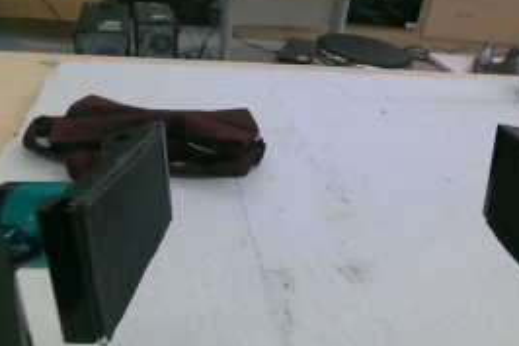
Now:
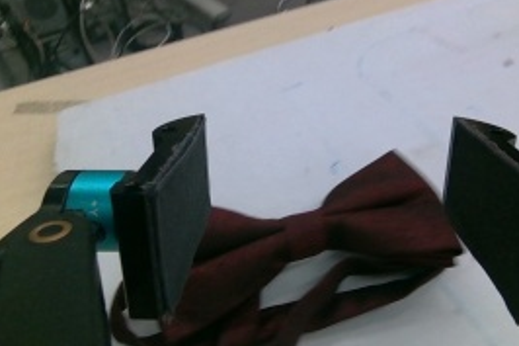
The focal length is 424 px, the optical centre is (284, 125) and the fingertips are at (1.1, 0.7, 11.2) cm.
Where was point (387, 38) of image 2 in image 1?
[306, 82]
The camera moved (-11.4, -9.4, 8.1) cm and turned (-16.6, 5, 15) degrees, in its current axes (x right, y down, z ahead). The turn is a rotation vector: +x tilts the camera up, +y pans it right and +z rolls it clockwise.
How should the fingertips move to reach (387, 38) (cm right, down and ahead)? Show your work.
In image 1: (306, 82)
Lens distortion: small
Without the rotation = (306, 82) rotated by (16.6, -5, -15) degrees = (240, -48)
Disparity in x = 240 - 387 = -147 px
Pixels from centre = 240 - 284 = -44 px
Depth = (focal length * move right - pixels from centre * move ahead) / disparity = (424 * (-11.4) - (-44) * 8.1) / (-147) = (-4833.6 - (-356.4)) / (-147) = -4477.2 / (-147) = 30.5 cm
Right of the camera = (x - centre x) * depth / focal length = (387 - 284) * 30.5 / 424 = 7.4 cm
Down from the camera = (y - centre y) * depth / focal length = (38 - 125) * 30.5 / 424 = -6.3 cm
From the fingertips = (right, down, depth) - fingertips = (7.4, -6.3, 30.5) - (1.1, 0.7, 11.2) = (6.3, -7.0, 19.3) cm
If I closed now, would that point be between the fingertips? no
